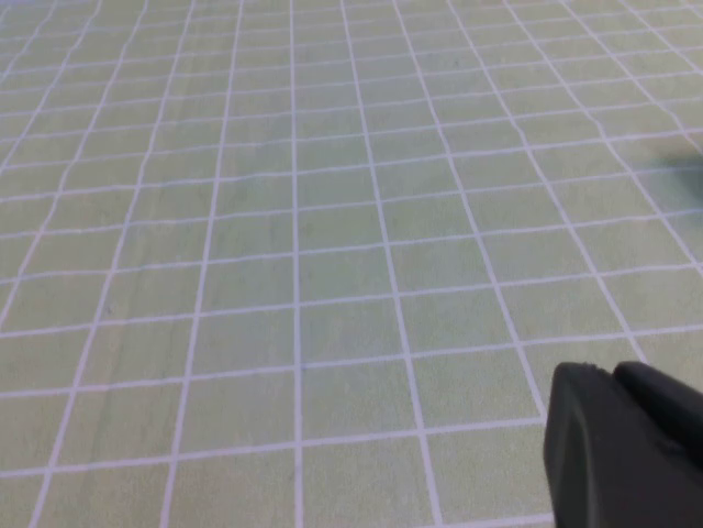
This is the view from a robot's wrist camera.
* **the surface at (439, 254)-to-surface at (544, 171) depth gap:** 5 centimeters
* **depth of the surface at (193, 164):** 45 centimeters
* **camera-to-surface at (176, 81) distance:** 56 centimeters
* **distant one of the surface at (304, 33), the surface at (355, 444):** the surface at (304, 33)
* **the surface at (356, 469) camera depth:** 26 centimeters
